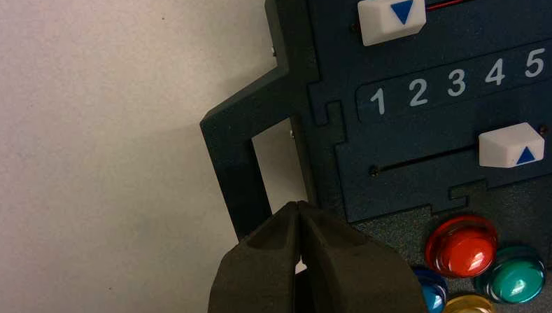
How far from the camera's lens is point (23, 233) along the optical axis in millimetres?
222

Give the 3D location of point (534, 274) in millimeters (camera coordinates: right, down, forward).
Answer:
(118, 54, 136)

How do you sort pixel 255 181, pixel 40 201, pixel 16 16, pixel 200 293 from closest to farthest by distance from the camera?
pixel 255 181
pixel 16 16
pixel 40 201
pixel 200 293

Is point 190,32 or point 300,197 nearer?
point 190,32

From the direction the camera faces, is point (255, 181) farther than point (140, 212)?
No

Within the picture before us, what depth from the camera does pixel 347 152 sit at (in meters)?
0.117

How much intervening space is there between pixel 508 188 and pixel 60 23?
246 millimetres

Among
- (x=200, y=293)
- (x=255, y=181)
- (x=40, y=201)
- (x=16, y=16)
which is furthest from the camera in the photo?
(x=200, y=293)

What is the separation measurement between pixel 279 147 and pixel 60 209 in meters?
0.164

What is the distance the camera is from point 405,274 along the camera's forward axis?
0.072m

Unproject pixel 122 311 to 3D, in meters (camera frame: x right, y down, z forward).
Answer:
(-0.130, 0.132, 0.254)

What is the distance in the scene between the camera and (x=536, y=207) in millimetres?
132

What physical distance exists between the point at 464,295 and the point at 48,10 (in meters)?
0.271

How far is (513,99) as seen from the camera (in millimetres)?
113

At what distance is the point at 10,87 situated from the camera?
0.186 m

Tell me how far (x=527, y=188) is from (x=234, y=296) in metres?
0.133

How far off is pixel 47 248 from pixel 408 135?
10.36 inches

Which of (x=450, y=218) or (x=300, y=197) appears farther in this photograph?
(x=300, y=197)

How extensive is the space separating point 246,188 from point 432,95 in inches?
3.07

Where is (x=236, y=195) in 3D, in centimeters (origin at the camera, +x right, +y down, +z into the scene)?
(-1.6, 1.6, 12.1)

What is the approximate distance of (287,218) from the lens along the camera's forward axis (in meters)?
0.112

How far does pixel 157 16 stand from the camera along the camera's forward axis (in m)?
0.178

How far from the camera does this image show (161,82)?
192 mm
